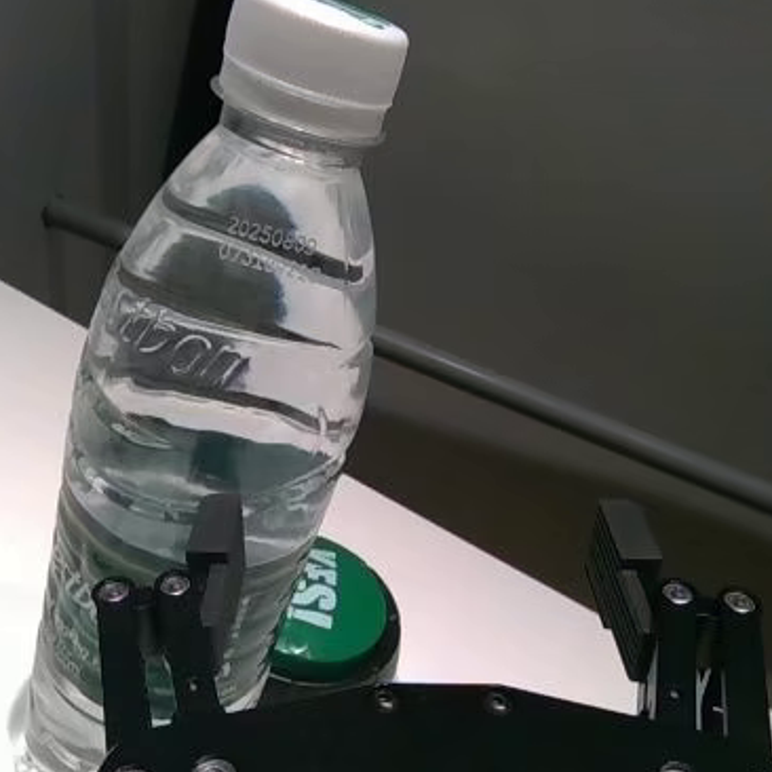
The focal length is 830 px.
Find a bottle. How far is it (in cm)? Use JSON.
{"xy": [228, 340], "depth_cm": 15.6}
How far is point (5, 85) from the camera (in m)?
0.567
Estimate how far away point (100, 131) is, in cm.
72.2
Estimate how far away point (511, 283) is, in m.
0.826
